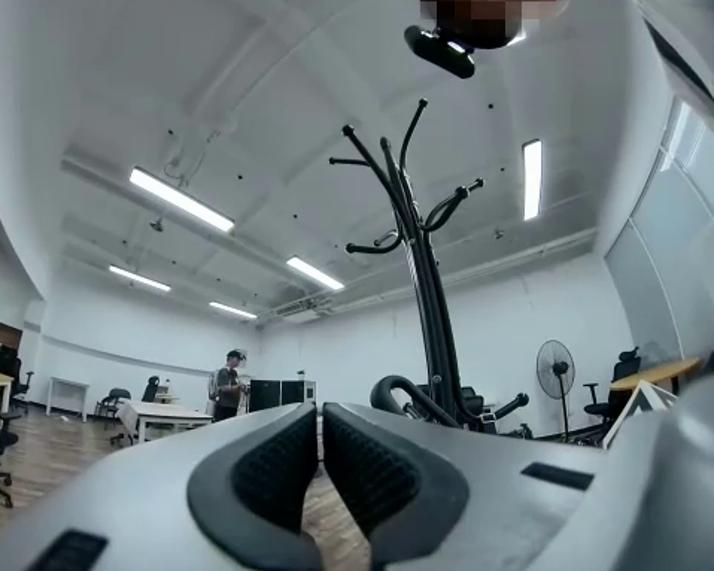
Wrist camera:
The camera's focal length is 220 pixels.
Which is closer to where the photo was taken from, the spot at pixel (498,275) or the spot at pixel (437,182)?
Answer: The spot at pixel (437,182)
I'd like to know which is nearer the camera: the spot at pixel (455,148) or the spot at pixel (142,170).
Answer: The spot at pixel (142,170)
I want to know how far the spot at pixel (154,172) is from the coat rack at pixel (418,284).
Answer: About 11.8 feet
